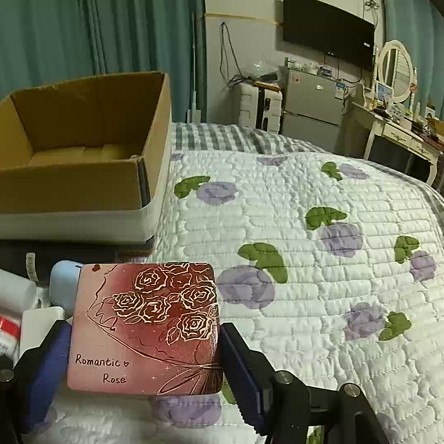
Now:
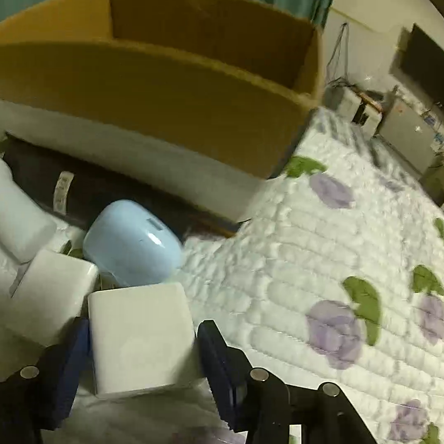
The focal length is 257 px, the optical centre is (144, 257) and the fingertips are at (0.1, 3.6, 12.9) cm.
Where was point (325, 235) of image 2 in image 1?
[216, 227]
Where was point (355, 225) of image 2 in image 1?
[241, 208]
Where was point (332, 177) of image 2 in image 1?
[216, 182]
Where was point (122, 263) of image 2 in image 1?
[77, 299]
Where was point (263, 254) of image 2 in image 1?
[173, 258]
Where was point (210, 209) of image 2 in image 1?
[123, 240]
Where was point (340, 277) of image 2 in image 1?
[234, 249]
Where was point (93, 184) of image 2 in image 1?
[51, 253]
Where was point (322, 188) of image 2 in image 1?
[208, 194]
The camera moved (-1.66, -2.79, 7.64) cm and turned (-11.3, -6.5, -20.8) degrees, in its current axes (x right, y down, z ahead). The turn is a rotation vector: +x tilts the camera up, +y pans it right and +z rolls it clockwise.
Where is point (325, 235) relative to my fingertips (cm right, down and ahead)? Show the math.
In image 1: (216, 227)
Lens distortion: too large to triangulate
Depth ≈ 14.6 cm
Right of the camera ≈ 12.6 cm
Down from the camera ≈ -1.5 cm
From the fingertips = (right, down, depth) - fingertips = (12.6, -1.5, 14.6) - (0.1, 3.6, 12.9) = (12.5, -5.1, 1.7) cm
Between the fingers? no
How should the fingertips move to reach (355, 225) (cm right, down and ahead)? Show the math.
In image 1: (241, 208)
Lens distortion: too large to triangulate
Depth ≈ 14.7 cm
Right of the camera ≈ 16.3 cm
Down from the camera ≈ -2.5 cm
From the fingertips = (right, down, depth) - fingertips = (16.3, -2.5, 14.7) - (0.1, 3.6, 12.9) = (16.2, -6.1, 1.8) cm
Between the fingers? no
